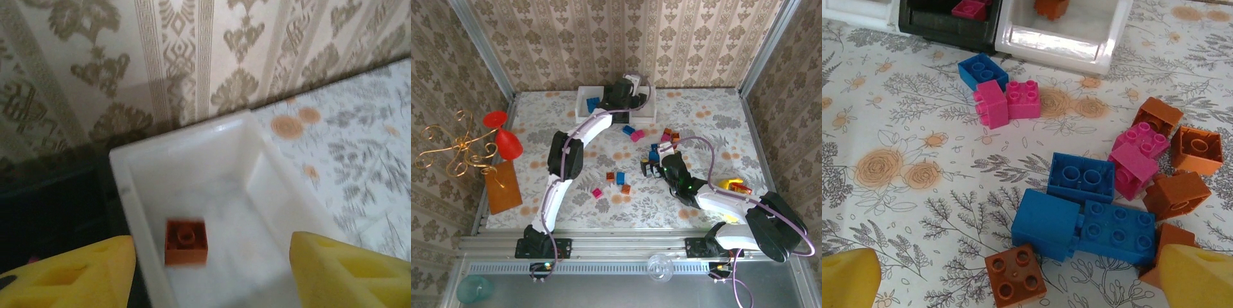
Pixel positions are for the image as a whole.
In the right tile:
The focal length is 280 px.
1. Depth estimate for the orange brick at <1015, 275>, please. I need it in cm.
The orange brick at <1015, 275> sits about 17.3 cm away.
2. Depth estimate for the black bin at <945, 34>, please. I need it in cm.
The black bin at <945, 34> sits about 31.4 cm away.
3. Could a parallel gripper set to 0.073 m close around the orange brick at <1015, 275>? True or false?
True
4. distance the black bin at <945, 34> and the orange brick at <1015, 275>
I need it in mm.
It comes to 264 mm.
